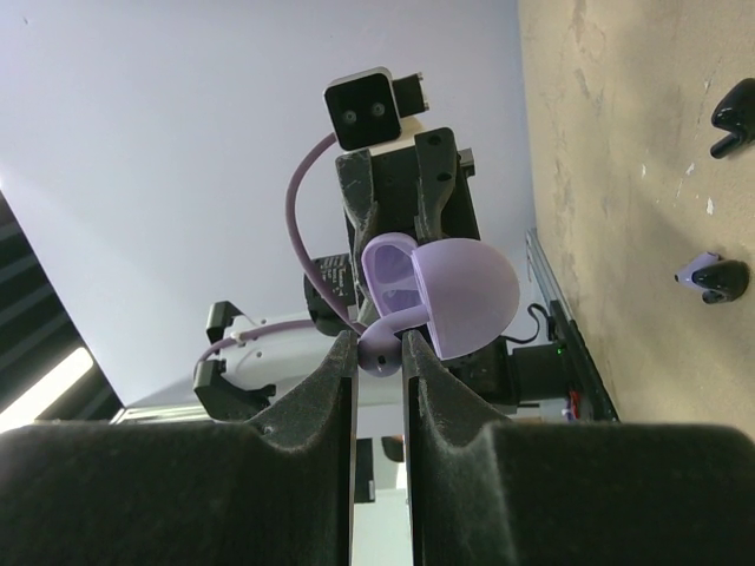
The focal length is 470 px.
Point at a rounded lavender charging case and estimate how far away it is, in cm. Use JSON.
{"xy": [454, 285], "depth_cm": 14.5}
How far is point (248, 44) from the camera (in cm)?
65.3
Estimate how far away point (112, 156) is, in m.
0.758
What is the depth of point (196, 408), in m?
1.016
